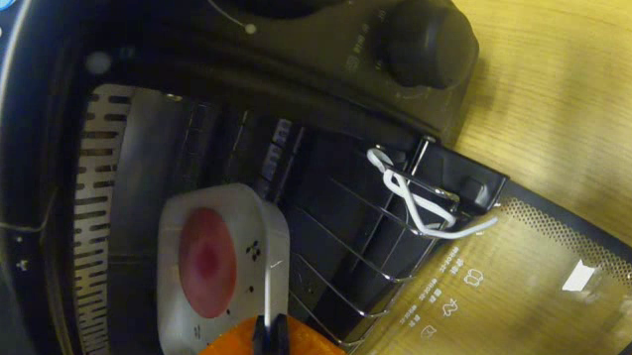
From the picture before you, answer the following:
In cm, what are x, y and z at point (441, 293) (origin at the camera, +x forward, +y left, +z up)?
(15.3, -6.9, -7.0)

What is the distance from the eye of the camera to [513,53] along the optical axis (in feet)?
0.481

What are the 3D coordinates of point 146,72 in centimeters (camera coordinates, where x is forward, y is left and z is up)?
(5.8, 3.5, 2.6)

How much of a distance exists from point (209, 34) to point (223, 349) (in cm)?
12.3

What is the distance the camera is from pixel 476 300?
5.35 inches

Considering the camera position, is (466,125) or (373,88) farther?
(466,125)

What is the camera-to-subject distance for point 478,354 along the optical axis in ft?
0.402

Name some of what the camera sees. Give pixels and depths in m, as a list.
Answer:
- white dish [222,272]: 0.174 m

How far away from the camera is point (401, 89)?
0.111 m

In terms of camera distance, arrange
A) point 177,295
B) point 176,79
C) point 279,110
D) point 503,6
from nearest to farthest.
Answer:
1. point 176,79
2. point 279,110
3. point 503,6
4. point 177,295

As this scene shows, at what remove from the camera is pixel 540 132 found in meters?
0.131

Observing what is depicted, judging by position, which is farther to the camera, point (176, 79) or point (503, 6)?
point (503, 6)

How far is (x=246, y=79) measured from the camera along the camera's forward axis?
0.074m

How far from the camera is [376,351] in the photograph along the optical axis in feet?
0.549

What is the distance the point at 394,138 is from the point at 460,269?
3.46 inches

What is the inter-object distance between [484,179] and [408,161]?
0.119 feet

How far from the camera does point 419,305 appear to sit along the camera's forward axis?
15.9 centimetres

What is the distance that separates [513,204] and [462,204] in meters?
0.040
